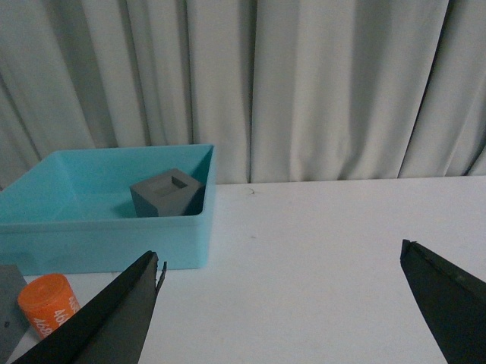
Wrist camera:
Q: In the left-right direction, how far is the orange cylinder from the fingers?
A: 21 cm to the left.
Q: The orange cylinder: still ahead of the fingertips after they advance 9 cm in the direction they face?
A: Yep.
